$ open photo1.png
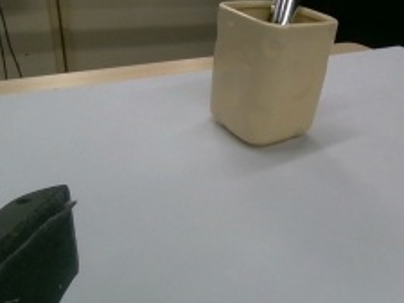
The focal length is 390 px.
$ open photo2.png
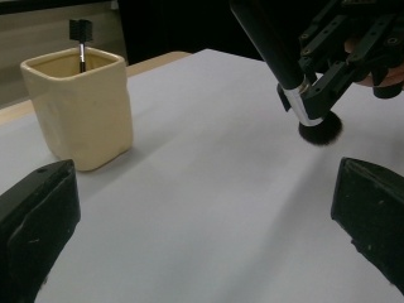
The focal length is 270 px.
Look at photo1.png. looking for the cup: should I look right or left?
Right
